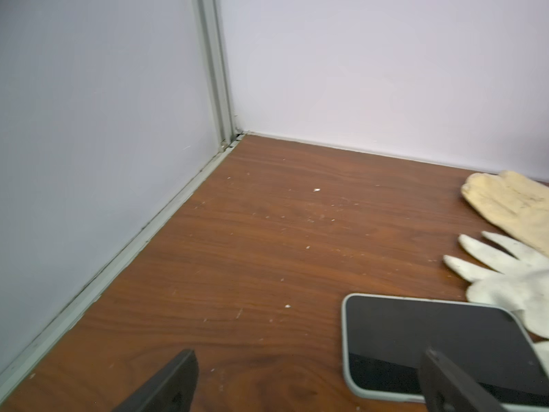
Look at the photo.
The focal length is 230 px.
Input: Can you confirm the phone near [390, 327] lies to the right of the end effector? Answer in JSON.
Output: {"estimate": true}
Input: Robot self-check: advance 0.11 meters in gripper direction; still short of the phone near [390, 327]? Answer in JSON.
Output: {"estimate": false}
